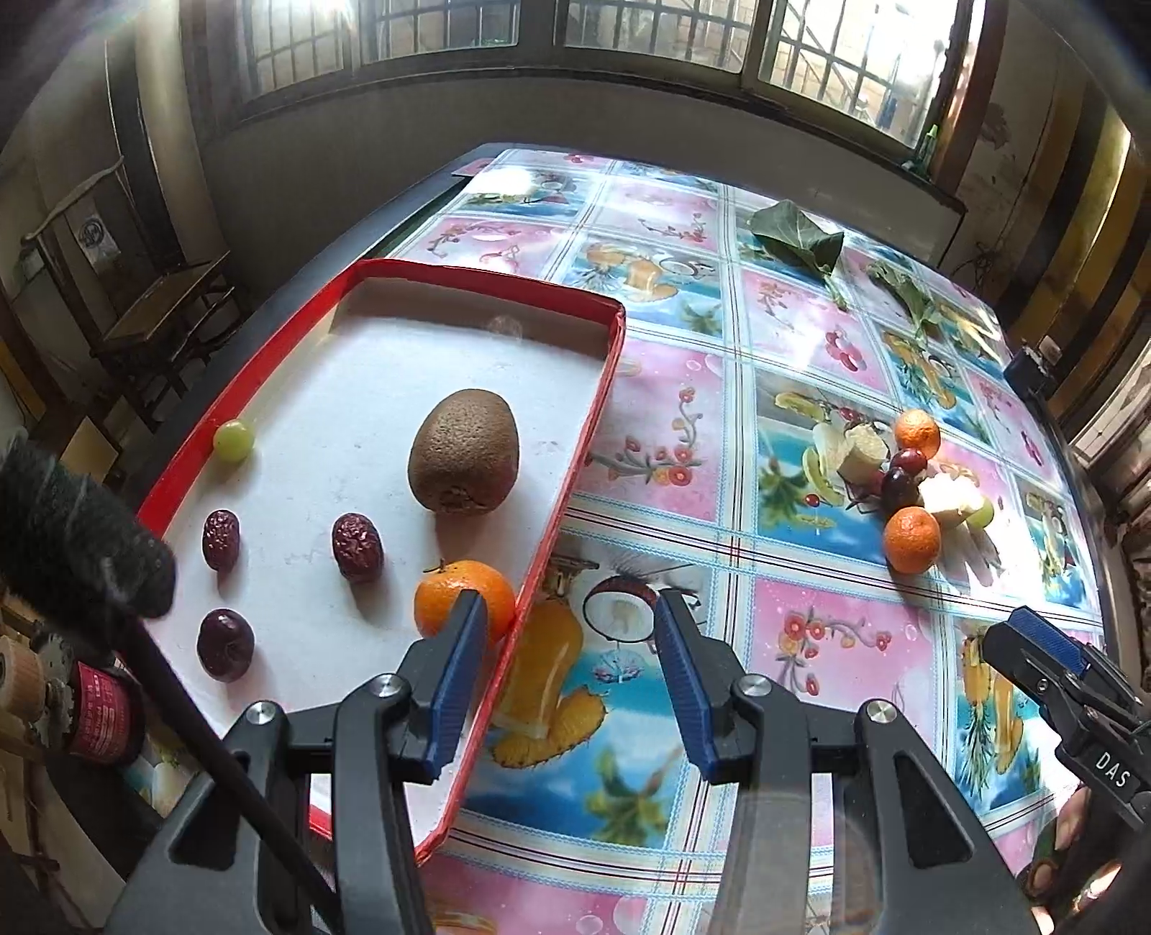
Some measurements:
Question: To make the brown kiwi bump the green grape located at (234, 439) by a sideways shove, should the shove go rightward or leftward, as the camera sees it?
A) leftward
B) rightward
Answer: A

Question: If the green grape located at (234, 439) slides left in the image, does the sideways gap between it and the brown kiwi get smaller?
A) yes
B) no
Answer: B

